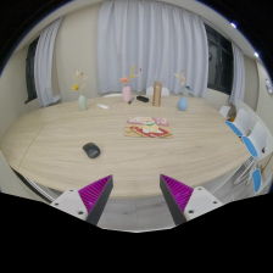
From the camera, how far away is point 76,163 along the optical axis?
0.395m

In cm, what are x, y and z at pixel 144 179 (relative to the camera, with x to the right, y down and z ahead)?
(2.8, 15.7, 36.1)

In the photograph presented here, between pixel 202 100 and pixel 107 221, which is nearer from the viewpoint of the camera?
pixel 107 221

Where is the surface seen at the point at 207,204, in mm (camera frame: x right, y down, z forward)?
(61, 58, 60)

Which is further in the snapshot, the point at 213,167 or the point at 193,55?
the point at 193,55

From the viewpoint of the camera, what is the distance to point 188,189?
0.097 meters

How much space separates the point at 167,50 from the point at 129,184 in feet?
5.130

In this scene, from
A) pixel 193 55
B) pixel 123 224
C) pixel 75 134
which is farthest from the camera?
pixel 193 55

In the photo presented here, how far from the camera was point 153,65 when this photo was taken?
118.1 centimetres

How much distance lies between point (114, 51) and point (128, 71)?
1.173 feet

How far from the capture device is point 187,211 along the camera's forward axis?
0.060 meters

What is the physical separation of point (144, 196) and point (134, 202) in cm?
81.1

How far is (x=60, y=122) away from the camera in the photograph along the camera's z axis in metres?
0.664

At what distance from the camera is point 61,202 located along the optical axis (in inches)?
2.41

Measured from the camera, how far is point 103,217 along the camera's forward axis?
79.9 cm

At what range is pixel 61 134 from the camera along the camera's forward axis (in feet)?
1.796

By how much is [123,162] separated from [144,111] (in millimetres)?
476
